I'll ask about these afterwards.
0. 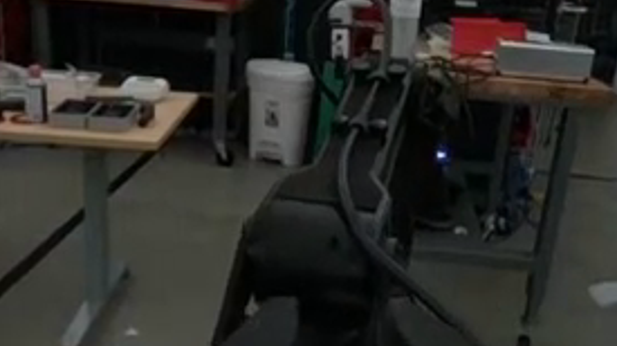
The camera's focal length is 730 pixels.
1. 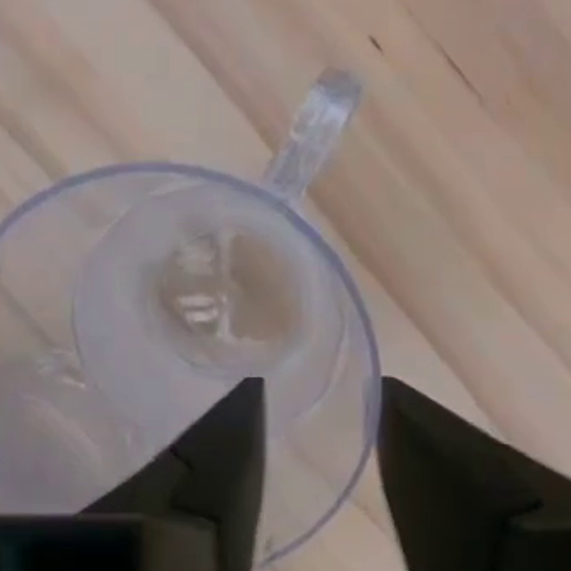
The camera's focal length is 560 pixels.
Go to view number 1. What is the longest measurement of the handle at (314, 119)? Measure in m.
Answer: 0.04 metres
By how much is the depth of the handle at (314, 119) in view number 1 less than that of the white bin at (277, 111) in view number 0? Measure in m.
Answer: 4.59 metres
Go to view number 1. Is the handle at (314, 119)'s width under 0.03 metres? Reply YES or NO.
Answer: YES
